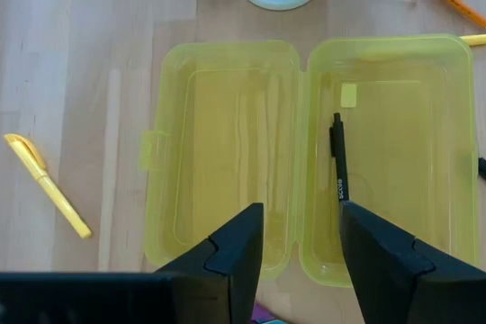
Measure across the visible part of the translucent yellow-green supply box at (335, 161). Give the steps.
True span ~ 31.9 cm
Opposite edges: (147, 168), (476, 157)
Span in the image = sqrt((476 - 147)**2 + (168 - 157)**2) = 329 px
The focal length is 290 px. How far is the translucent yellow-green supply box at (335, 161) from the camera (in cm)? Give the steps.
Depth = focal length * true span / span in the image = 290 * 31.9 / 329 = 28.1 cm
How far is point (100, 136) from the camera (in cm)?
30.2
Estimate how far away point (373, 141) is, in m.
0.283
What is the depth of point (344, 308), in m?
0.262
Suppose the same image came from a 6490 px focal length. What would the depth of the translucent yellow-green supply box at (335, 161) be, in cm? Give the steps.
Depth = focal length * true span / span in the image = 6490 * 31.9 / 329 = 629.3 cm
